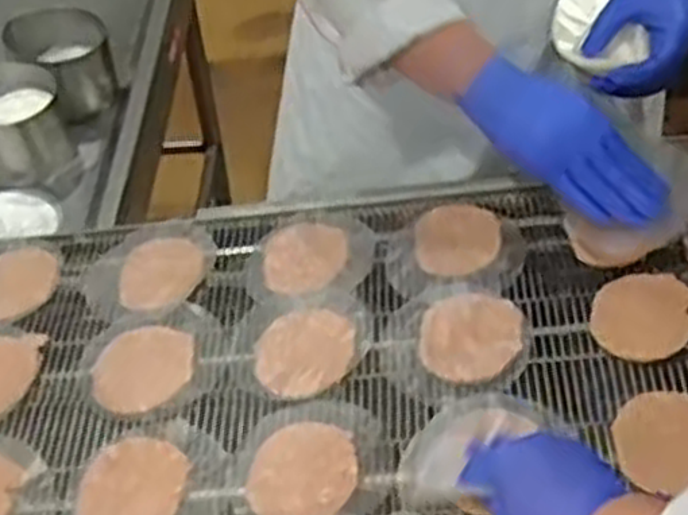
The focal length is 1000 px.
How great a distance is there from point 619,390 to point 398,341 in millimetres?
183

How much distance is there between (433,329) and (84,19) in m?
0.912

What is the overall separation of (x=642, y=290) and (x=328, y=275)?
274mm

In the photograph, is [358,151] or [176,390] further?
[358,151]

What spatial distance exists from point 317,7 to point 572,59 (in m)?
0.232

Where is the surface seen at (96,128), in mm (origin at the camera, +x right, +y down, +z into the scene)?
(-374, -195, 1541)

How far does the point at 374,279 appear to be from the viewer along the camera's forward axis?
34.85 inches

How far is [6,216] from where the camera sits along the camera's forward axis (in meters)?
1.337

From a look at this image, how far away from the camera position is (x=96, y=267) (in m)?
0.934

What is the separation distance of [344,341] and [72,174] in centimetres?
72.0

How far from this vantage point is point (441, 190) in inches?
37.80

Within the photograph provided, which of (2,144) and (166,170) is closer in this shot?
(2,144)

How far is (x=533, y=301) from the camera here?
83.2cm

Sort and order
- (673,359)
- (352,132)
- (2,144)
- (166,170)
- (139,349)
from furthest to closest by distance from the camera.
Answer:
(166,170) → (2,144) → (352,132) → (139,349) → (673,359)

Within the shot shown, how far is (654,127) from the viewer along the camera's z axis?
992 mm

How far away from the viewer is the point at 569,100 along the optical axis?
824mm

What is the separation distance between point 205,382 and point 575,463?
0.329 m

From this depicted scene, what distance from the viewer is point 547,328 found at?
0.813 meters

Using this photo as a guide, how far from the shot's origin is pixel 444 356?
2.635 ft

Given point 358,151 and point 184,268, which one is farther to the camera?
point 358,151

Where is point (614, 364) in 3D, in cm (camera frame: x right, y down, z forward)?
(21.2, 8.4, 77.3)

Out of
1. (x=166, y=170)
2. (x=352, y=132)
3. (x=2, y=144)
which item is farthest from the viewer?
(x=166, y=170)

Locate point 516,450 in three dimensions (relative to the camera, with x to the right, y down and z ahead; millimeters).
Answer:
(113, 128, 652)
